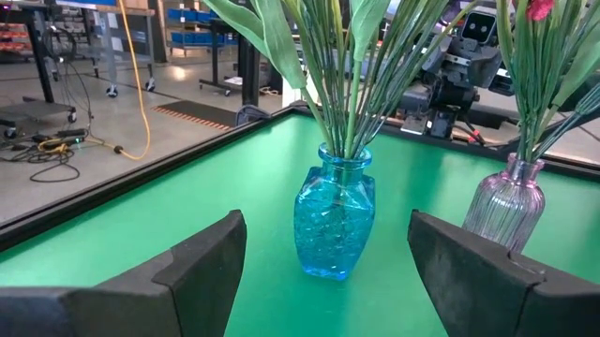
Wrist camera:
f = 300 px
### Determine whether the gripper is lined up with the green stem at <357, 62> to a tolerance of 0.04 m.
No.

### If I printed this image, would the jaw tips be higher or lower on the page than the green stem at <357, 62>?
Lower.

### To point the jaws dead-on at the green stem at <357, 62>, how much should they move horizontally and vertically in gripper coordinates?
Right: 0.027 m and up: 0.055 m.

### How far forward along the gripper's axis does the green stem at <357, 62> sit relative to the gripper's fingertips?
0.122 m.

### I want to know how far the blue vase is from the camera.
0.253 m.

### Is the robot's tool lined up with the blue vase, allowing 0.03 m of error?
No.

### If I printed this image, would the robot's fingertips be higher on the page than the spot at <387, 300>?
Yes.

